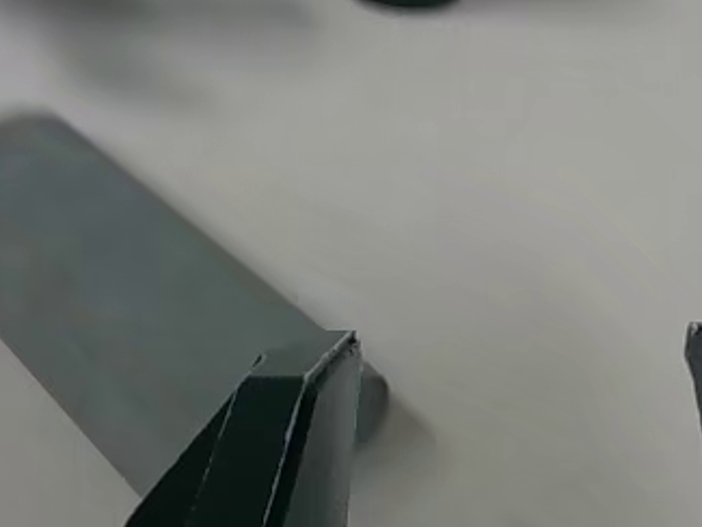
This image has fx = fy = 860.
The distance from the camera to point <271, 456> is 6.8 centimeters.
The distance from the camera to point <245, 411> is 7.2 centimeters.
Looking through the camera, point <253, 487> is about 6.6 centimeters away.
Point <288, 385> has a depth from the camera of 7.5 centimeters.
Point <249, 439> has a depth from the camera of 6.9 centimeters.
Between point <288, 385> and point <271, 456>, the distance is 0.8 centimeters.
